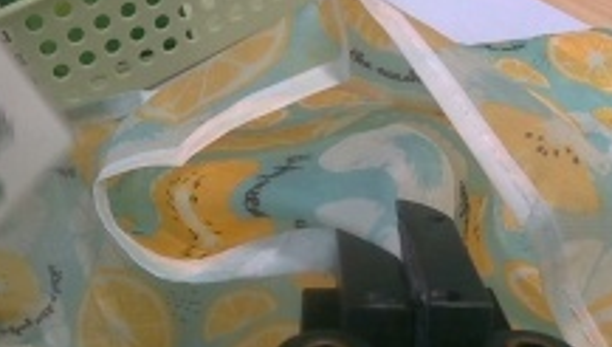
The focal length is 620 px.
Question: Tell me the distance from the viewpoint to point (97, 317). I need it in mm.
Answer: 262 mm

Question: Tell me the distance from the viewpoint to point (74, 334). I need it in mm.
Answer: 263 mm

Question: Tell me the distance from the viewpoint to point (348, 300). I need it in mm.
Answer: 83 mm

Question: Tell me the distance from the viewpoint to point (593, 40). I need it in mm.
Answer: 317 mm

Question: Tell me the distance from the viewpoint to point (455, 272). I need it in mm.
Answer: 85 mm

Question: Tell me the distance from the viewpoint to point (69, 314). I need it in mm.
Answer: 266 mm

